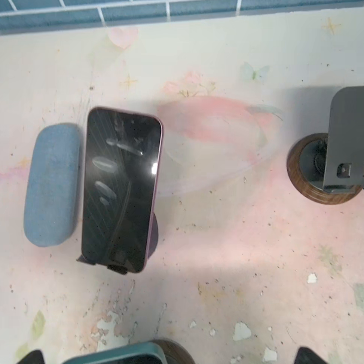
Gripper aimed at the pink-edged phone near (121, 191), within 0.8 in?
Nope.

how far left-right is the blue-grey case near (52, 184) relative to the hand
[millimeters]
Left by 144 mm.

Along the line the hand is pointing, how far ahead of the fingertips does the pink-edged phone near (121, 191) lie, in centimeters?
16.4 cm.

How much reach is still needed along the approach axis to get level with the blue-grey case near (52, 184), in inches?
9.7 in.

